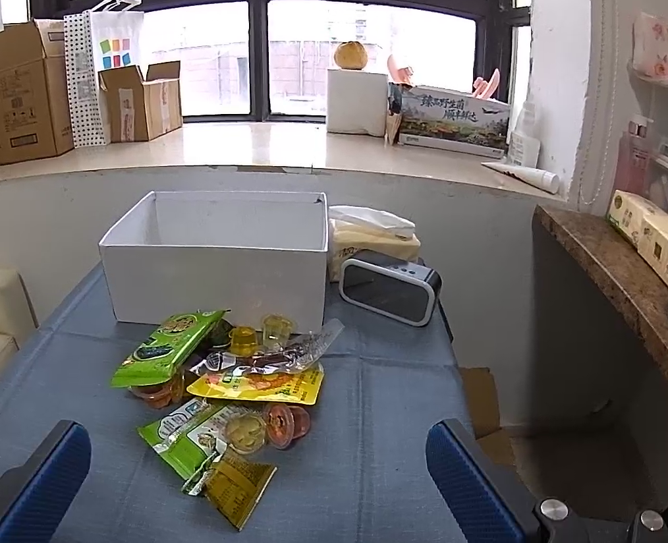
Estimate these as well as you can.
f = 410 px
Which is closer to where the photo was taken from, the surface at (210, 9) or the surface at (410, 231)? -> The surface at (410, 231)
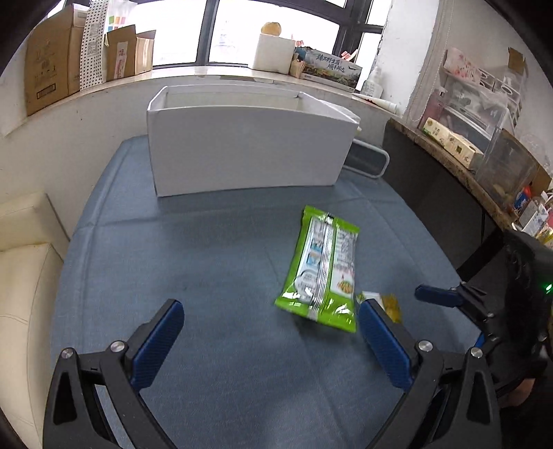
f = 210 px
Which is closer to where the photo was taken from, the surface at (133, 218) or the surface at (293, 89)? -> The surface at (133, 218)
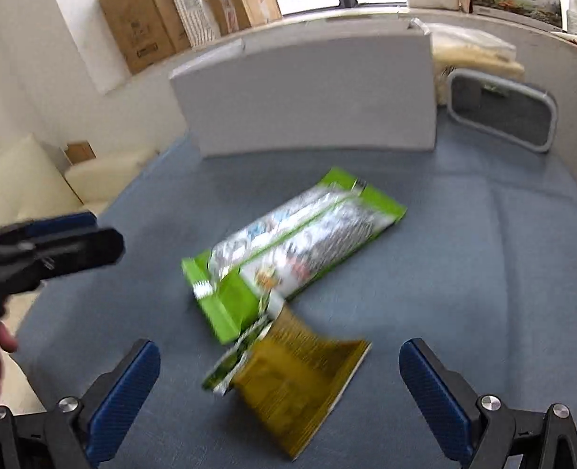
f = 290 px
Which is closer to where the photo was taken from, the surface at (260, 403) or the surface at (148, 239)? -> The surface at (260, 403)
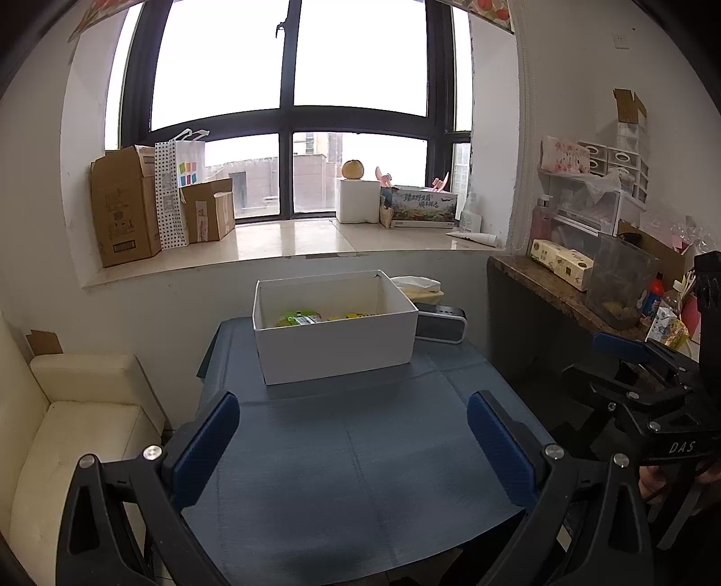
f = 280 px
Which is closer to where the photo was taken from, the surface at (378, 201) or the surface at (508, 246)? -> The surface at (508, 246)
